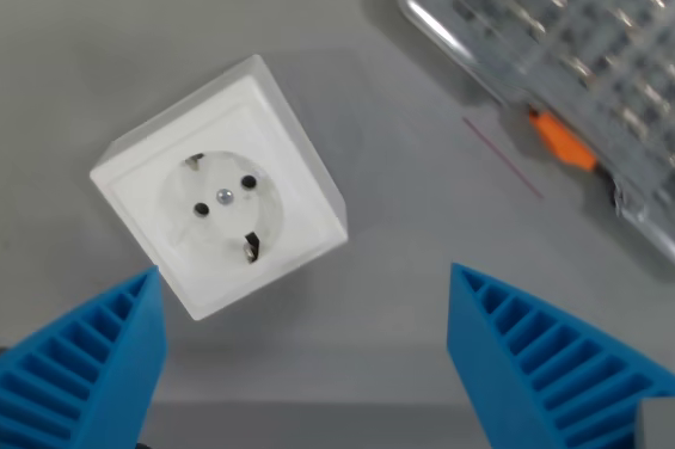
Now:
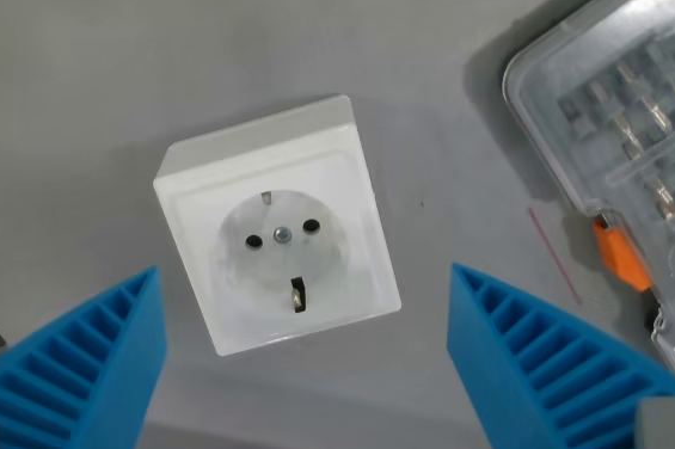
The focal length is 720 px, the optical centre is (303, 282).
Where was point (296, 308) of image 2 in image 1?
[250, 260]
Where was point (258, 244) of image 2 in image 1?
[206, 210]
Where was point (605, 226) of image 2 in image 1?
[536, 114]
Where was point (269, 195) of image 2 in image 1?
[195, 162]
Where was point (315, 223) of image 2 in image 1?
[252, 179]
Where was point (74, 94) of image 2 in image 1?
[16, 118]
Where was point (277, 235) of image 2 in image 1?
[221, 198]
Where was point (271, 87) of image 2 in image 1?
[188, 65]
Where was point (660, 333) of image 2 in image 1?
[623, 208]
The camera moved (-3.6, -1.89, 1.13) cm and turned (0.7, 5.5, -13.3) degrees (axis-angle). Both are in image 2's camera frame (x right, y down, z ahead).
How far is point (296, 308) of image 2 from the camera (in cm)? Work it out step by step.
Same point in image 1: (250, 260)
Lens distortion: small
With the camera's turn undone = (250, 260) rotated by (-0.7, -5.5, 13.3) degrees = (186, 249)
Disparity in x = 186 - 296 = -110 px
Pixels from centre = 186 - 303 = -117 px
Depth = (focal length · move right - pixels from centre · move ahead) / disparity = (720 · (-3.6) - (-117) · 1.13) / (-110) = (-2592 - (-132.21)) / (-110) = -2459.79 / (-110) = 22.4 cm
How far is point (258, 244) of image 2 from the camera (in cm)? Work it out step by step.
Same point in image 1: (206, 210)
Lens distortion: small
With the camera's turn undone = (206, 210) rotated by (-0.7, -5.5, 13.3) degrees = (154, 189)
Disparity in x = 154 - 258 = -104 px
Pixels from centre = 154 - 303 = -149 px
Depth = (focal length · move right - pixels from centre · move ahead) / disparity = (720 · (-3.6) - (-149) · 1.13) / (-104) = (-2592 - (-168.37)) / (-104) = -2423.63 / (-104) = 23.3 cm
